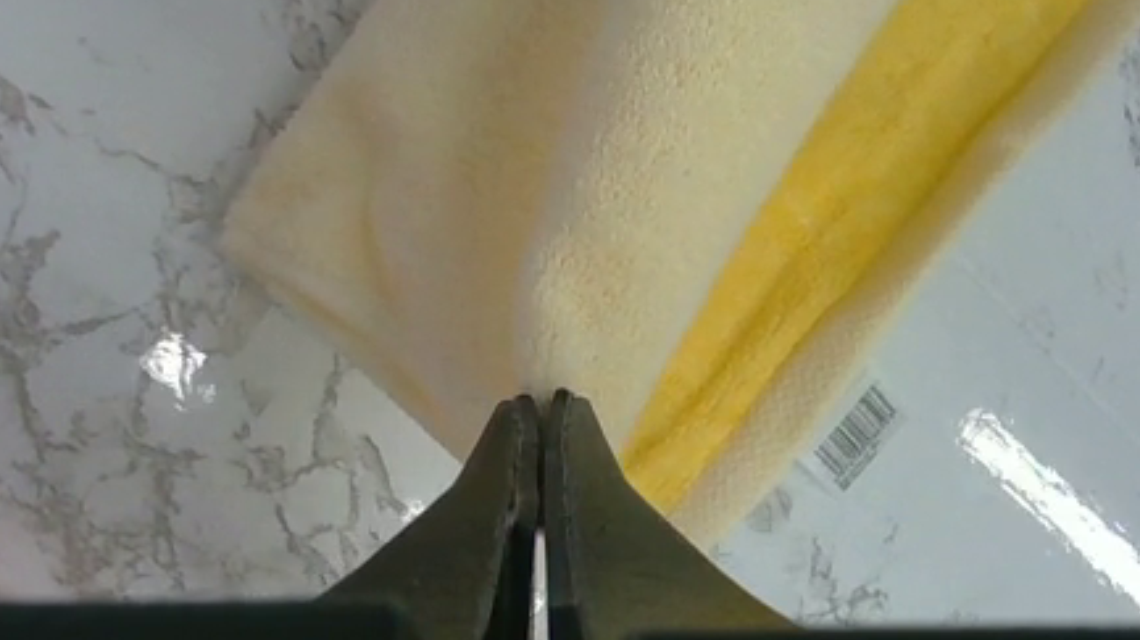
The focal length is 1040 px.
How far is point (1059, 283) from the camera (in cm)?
27.0
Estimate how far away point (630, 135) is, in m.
0.17
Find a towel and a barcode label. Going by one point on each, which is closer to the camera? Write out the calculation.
Towel: pixel (506, 146), depth ~ 18.2 cm
Barcode label: pixel (851, 441), depth ~ 26.1 cm
Comparison: 18.2 < 26.1
Answer: towel
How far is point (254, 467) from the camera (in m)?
0.22
